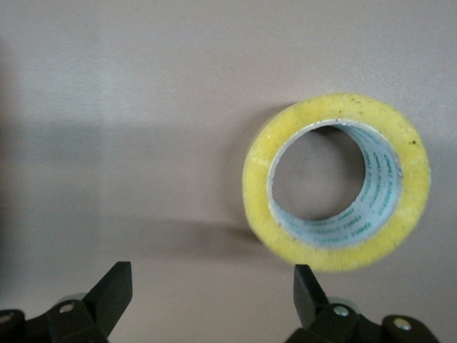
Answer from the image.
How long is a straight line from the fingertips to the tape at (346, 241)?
Roughly 90 millimeters
